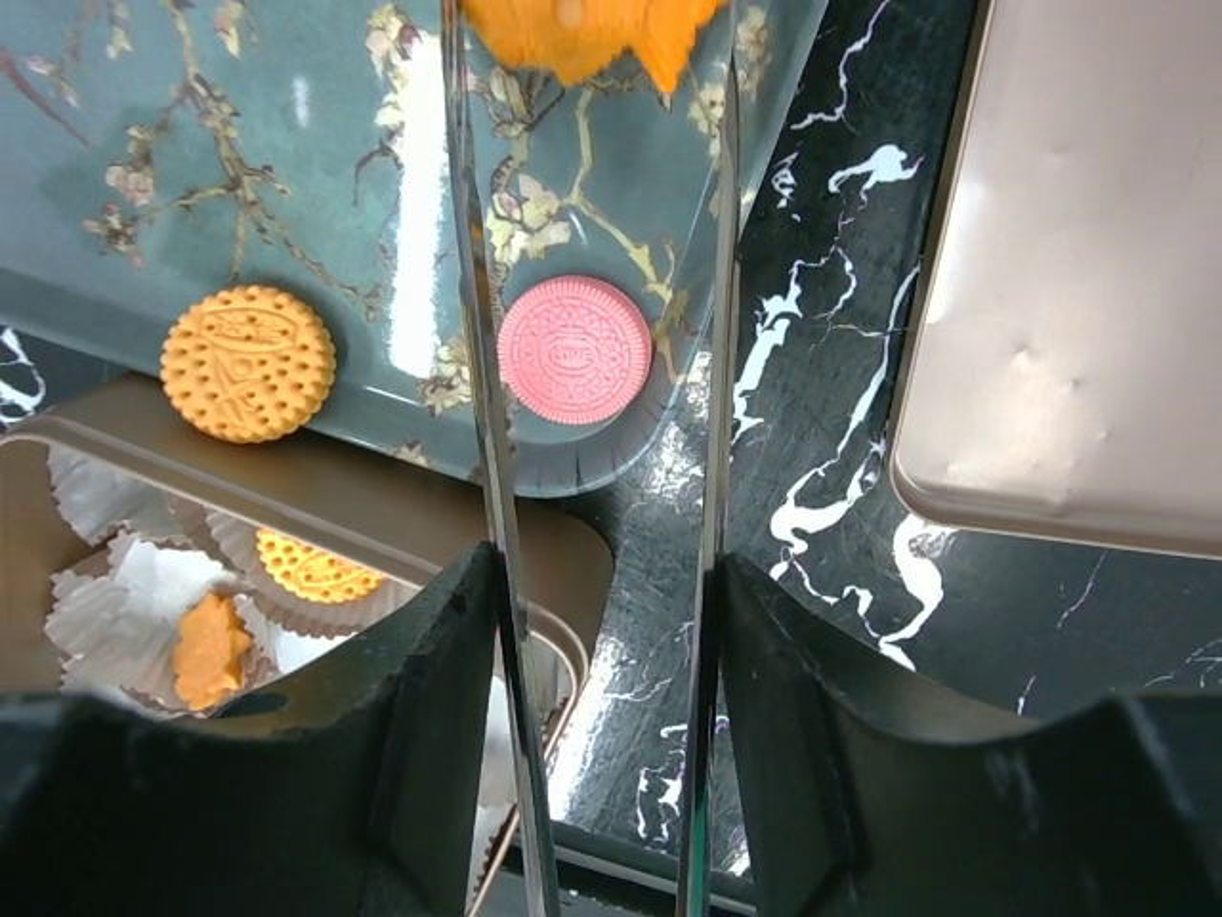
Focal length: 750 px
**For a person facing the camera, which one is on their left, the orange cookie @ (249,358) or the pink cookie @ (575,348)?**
the pink cookie

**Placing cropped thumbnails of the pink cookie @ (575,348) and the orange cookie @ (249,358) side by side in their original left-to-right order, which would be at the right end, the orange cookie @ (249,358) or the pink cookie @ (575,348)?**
the pink cookie

